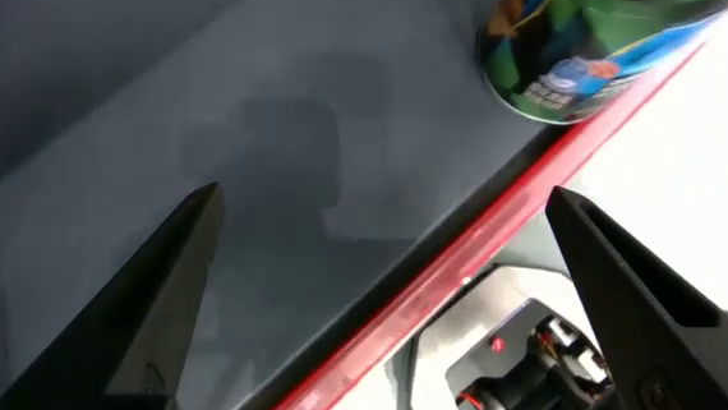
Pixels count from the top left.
- How far is the spot at (606, 252) from me, looking through this camera in cm? Answer in a sentence.
- It's about 9.7 cm away.
- Is it the case that the spot at (417, 75) is closer to the camera than the spot at (498, 19)? Yes or no?
- no
- I want to know how far the spot at (9, 118) is from the camera. Answer in cm. Tell me briefly.
- Roughly 18.4 cm from the viewpoint.
